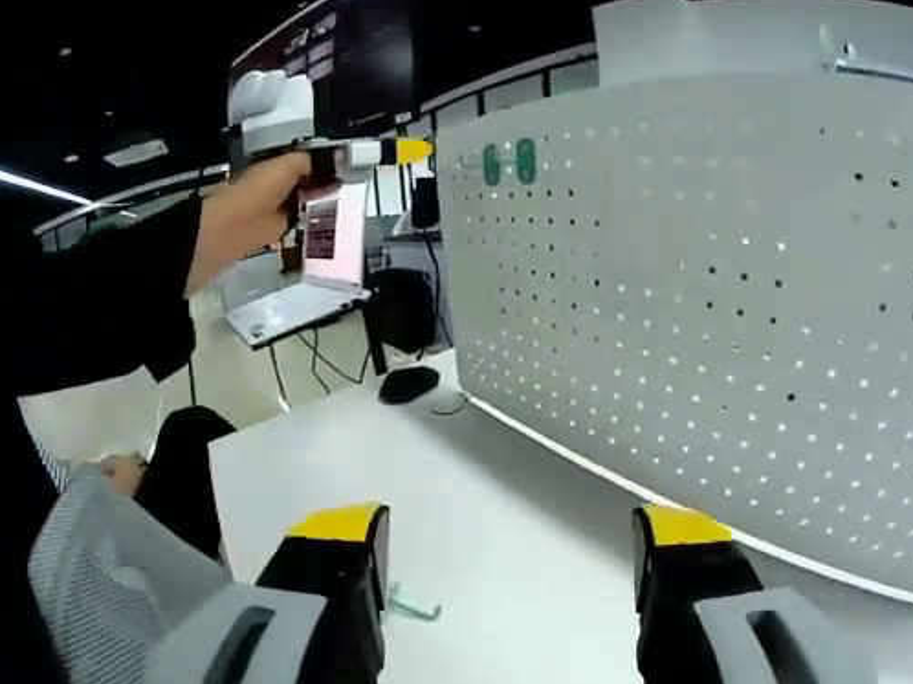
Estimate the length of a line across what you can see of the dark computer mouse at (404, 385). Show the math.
Physical size ≈ 9.6 cm
Edges: (380, 392), (439, 377)
Apparent size = √((439 − 380)² + (392 − 377)²) = 61 px
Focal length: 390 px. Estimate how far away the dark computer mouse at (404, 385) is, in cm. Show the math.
Depth = focal length × physical size / apparent size = 390 × 9.6 / 61 = 61.4 cm
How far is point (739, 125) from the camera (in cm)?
19.2
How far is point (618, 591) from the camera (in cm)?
24.6
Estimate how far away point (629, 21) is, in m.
2.16
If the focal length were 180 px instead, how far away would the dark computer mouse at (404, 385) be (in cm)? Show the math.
Depth = focal length × physical size / apparent size = 180 × 9.6 / 61 = 28.3 cm
